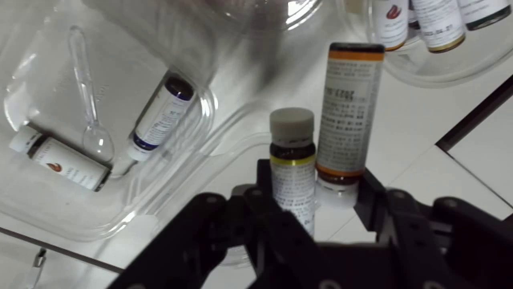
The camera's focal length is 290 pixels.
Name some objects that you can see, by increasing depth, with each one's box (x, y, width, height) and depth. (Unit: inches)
clear plastic container: [337, 0, 176, 88], 9.0 in
clear plastic container: [0, 0, 243, 241], 9.1 in
clear plastic spoon: [68, 25, 46, 137], 10.5 in
clear plastic container: [147, 102, 126, 165], 11.5 in

